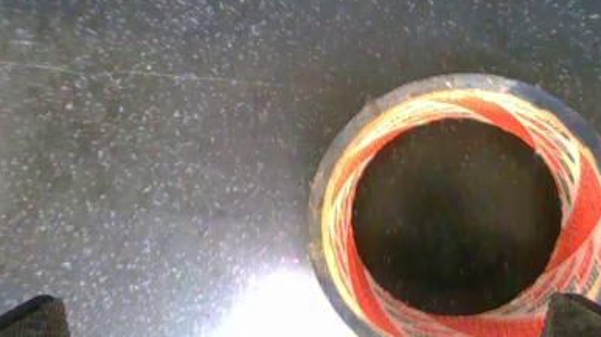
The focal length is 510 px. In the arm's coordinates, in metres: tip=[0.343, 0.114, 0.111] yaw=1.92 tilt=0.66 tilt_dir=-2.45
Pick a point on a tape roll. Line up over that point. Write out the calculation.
Tape roll: at (592, 225)
Spot straight below the gripper: (361, 267)
Offset right in the image ~ 0.068 m
Offset up in the image ~ 0.017 m
Image right, in the arm's axes = (cos(yaw), sin(yaw)) = (cos(1.92), sin(1.92)) = (-0.342, 0.940)
Image up, in the arm's axes = (-sin(yaw), cos(yaw)) = (-0.940, -0.342)
Move = offset right * image right + offset up * image up = 0.068 * (-0.342, 0.940) + 0.017 * (-0.940, -0.342) = (-0.039, 0.058) m
Target = tip + move = (0.343, 0.114) + (-0.039, 0.058) = (0.304, 0.172) m
Distance to move = sqrt((-0.039)**2 + 0.058**2) = 0.070 m
Lined up to begin with (within 0.02 m)? 0.070 >= 0.02, so no
